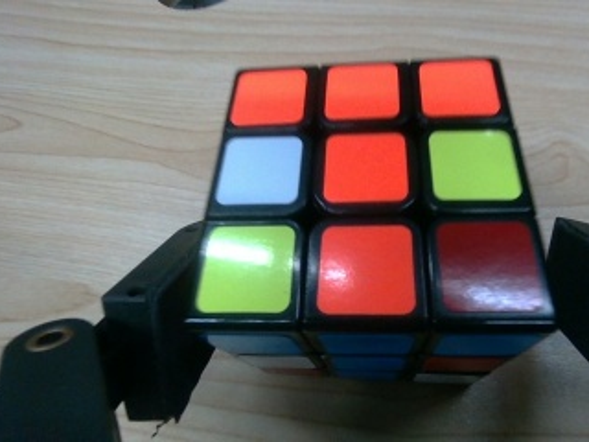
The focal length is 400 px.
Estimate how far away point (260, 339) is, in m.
0.06
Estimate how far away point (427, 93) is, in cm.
6.8
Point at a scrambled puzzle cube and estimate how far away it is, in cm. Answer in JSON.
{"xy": [374, 194], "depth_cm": 6.0}
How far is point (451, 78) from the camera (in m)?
0.07
